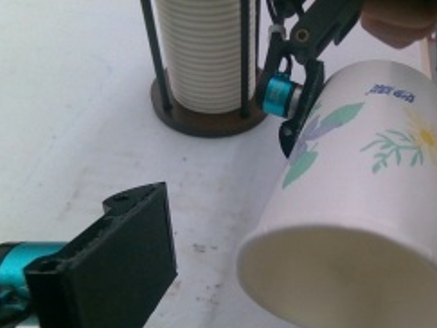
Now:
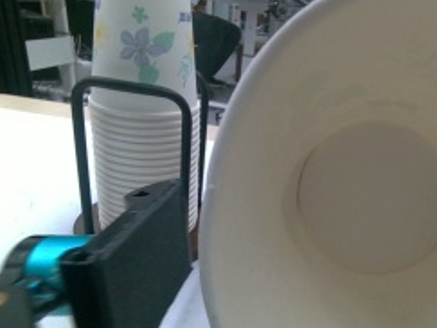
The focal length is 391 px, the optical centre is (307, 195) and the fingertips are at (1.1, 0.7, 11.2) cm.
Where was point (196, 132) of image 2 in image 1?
[253, 13]
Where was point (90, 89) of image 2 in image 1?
out of view
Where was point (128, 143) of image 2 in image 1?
[190, 22]
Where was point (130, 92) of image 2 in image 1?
out of view
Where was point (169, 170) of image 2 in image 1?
[232, 45]
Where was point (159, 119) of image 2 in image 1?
out of view
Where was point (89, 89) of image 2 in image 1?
out of view
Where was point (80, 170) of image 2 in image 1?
[150, 37]
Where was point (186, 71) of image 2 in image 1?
out of view
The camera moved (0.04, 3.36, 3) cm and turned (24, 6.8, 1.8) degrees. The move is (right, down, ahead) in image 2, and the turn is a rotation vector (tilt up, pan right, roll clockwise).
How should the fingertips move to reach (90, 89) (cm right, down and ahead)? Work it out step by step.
Same point in image 1: out of view, so can't triangulate
Depth by eye: about 24.3 cm
Right of the camera = (x - centre x) * depth / focal length = (90 - 307) * 24.3 / 391 = -13.5 cm
Down from the camera = (y - centre y) * depth / focal length = (89 - 195) * 24.3 / 391 = -6.6 cm
Offset = (right, down, depth) - fingertips = (-13.5, -6.6, 24.3) - (1.1, 0.7, 11.2) = (-14.6, -7.3, 13.1) cm
Would closing now pinch that exact spot? no
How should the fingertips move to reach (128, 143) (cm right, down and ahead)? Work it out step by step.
Same point in image 1: (190, 22)
Lens distortion: small
Without the rotation = (190, 22) rotated by (-24, -6.8, -1.8) degrees = (147, 197)
Shift in y = 197 - 143 = 54 px
Pixels from centre = 197 - 195 = 2 px
Depth = (focal length * move down - pixels from centre * move ahead) / shift = (391 * 3.36 - 2 * 3) / 54 = (1313.76 - 6) / 54 = 1307.76 / 54 = 24.2 cm
Right of the camera = (x - centre x) * depth / focal length = (128 - 307) * 24.2 / 391 = -11.1 cm
Down from the camera = (y - centre y) * depth / focal length = (143 - 195) * 24.2 / 391 = -3.2 cm
Offset = (right, down, depth) - fingertips = (-11.1, -3.2, 24.2) - (1.1, 0.7, 11.2) = (-12.2, -3.9, 13.0) cm
Would closing now pinch that exact spot? no
